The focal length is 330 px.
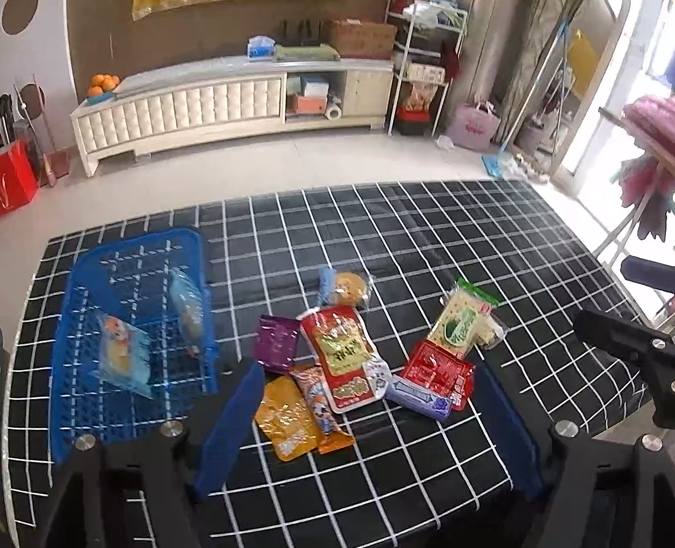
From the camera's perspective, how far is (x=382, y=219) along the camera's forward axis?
0.552 metres

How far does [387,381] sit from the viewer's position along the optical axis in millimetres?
357

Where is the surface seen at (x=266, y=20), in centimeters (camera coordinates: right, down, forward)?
(-41.1, -134.2, 134.5)

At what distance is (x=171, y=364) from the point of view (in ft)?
1.186

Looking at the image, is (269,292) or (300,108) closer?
(269,292)

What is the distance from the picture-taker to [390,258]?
49.1 centimetres

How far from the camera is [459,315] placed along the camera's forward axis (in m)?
0.422

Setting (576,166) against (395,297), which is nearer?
(395,297)

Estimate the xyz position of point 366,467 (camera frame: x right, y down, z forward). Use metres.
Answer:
(0.026, 0.197, 0.294)

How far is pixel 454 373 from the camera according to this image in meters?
0.369

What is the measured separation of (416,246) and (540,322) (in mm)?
232

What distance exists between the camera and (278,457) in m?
0.297

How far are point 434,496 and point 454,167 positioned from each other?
5.133 ft

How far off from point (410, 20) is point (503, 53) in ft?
2.071

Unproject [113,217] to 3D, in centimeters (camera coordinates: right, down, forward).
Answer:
(-94.6, -23.1, 114.1)

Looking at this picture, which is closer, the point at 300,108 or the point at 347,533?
the point at 347,533

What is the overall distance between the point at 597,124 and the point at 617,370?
1642 millimetres

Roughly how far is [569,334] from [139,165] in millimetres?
1809

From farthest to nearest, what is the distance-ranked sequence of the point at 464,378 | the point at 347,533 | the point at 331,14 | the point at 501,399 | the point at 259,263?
the point at 331,14, the point at 259,263, the point at 464,378, the point at 347,533, the point at 501,399

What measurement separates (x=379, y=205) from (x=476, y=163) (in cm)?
132.5

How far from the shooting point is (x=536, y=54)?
135.2cm

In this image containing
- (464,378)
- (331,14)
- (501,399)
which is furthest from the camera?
(331,14)

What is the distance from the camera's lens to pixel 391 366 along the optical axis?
37.9 centimetres
